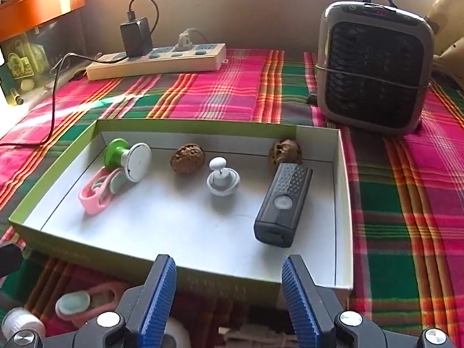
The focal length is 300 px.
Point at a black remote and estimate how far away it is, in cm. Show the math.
Location: (280, 211)
Edge pixels: (264, 198), (301, 209)
Apparent size = sqrt((301 - 264)^2 + (209 - 198)^2) = 39 px
Real size: about 2.7 cm
Depth = focal length * real size / apparent size = 300 * 2.7 / 39 = 20.8 cm
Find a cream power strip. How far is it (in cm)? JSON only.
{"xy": [205, 57], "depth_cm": 43.2}
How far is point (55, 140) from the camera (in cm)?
33.6
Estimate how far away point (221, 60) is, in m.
0.460
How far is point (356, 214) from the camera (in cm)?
21.4
